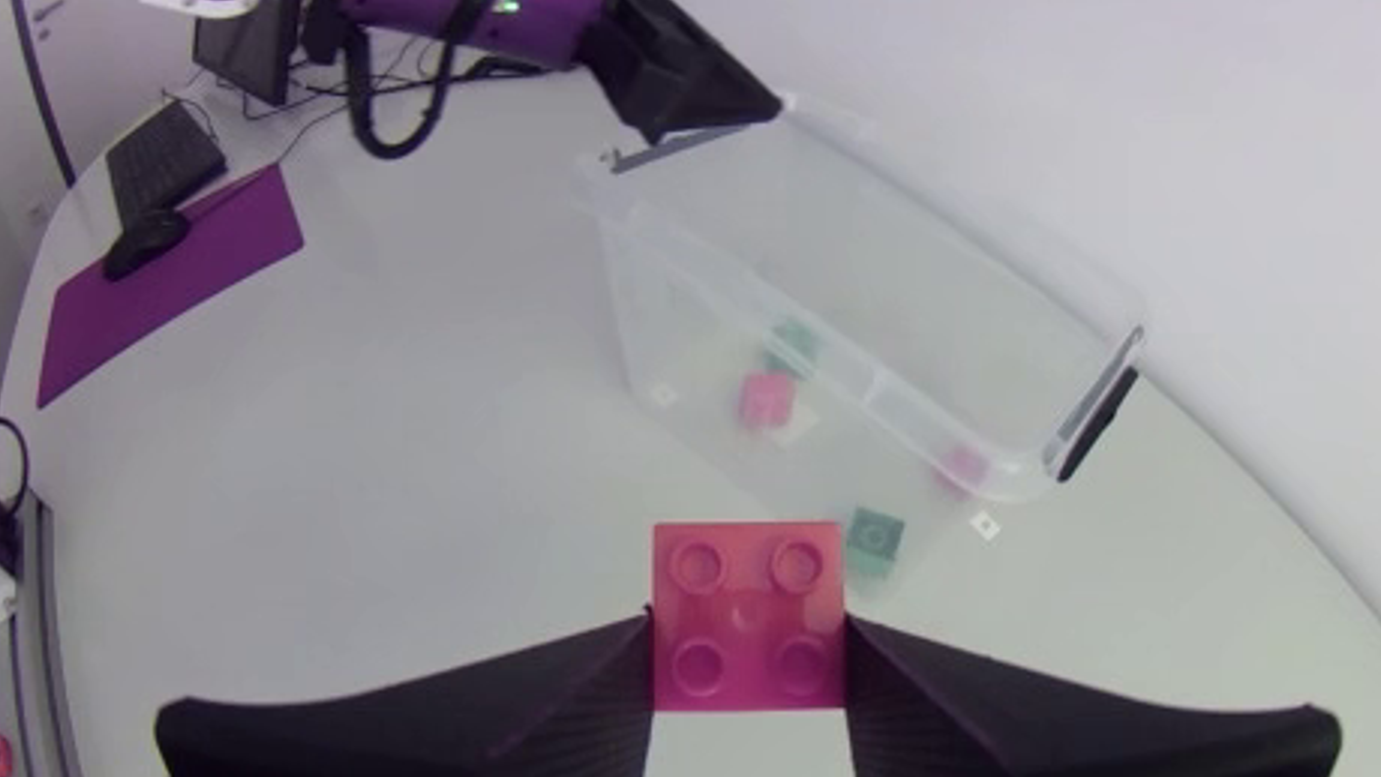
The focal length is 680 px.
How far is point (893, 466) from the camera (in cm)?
31.3
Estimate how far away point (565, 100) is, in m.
0.757
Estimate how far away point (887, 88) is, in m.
0.644
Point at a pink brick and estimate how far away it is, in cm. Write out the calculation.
Pixel: (749, 577)
Opposite edges: (749, 523), (749, 709)
Span in pixels = 709 - 523 = 186 px
Physical span: about 3.0 cm
Distance from the camera = focal length * physical span / span in pixels = 680 * 3.0 / 186 = 11.0 cm
